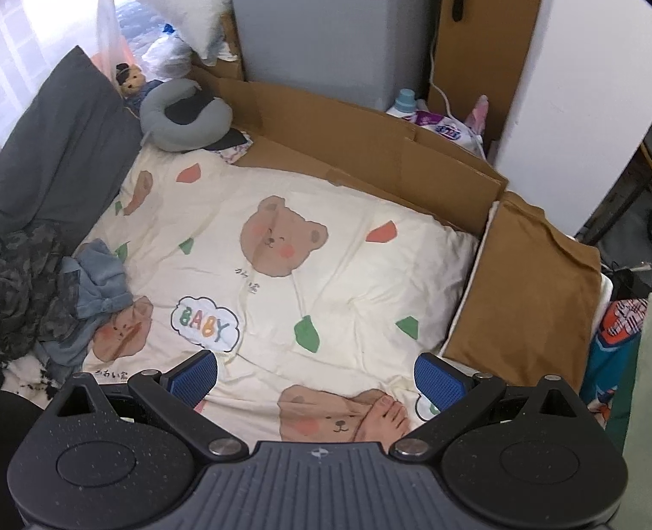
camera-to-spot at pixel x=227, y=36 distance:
69 cm.
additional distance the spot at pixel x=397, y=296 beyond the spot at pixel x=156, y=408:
58 cm.
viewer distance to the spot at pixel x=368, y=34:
55 cm.
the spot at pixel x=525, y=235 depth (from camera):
51 cm.
